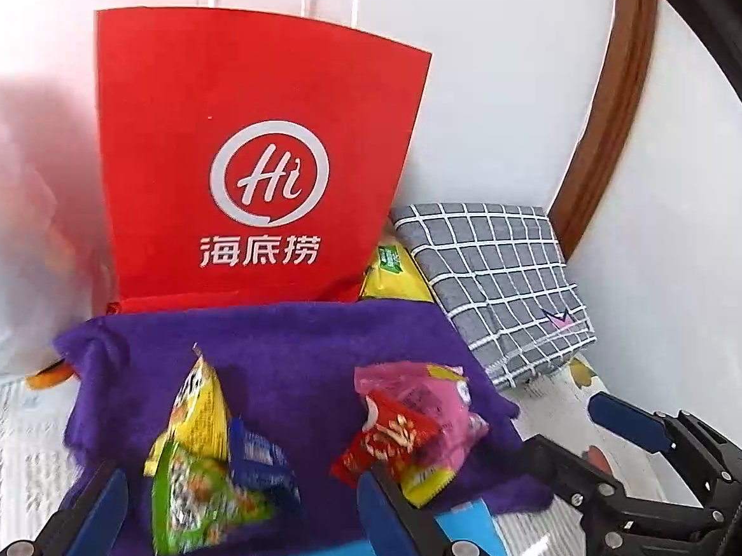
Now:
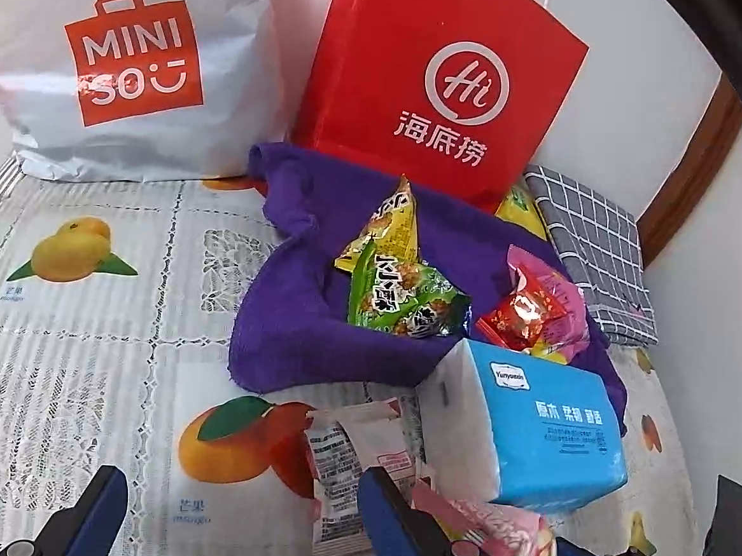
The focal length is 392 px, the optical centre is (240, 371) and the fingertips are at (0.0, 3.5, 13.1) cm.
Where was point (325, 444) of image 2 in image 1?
out of view
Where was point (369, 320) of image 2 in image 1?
[176, 538]
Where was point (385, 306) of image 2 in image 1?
[185, 526]
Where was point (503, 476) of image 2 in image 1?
out of view
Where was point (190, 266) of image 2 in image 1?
[18, 504]
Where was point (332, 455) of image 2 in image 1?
out of view
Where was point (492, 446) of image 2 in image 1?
out of view
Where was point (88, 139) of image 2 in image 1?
out of view
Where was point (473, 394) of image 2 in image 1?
out of view
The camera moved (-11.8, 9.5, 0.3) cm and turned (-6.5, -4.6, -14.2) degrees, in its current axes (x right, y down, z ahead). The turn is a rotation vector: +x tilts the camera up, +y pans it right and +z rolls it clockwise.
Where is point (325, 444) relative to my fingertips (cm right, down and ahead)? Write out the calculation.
In image 1: out of view, so can't triangulate
Depth: about 18.1 cm
Right of the camera = (x - centre x) * depth / focal length = (325 - 240) * 18.1 / 392 = 3.9 cm
Down from the camera = (y - centre y) * depth / focal length = (444 - 371) * 18.1 / 392 = 3.4 cm
Offset = (right, down, depth) - fingertips = (3.9, 3.4, 18.1) - (0.0, 3.5, 13.1) = (3.9, -0.1, 5.0) cm
Between the fingers? no
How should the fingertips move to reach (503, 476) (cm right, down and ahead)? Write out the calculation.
In image 1: out of view, so can't triangulate
Depth: about 14.2 cm
Right of the camera: about 11.8 cm
Down from the camera: about 4.7 cm
Offset = (right, down, depth) - fingertips = (11.8, 4.7, 14.2) - (0.0, 3.5, 13.1) = (11.8, 1.2, 1.1) cm
Between the fingers? no
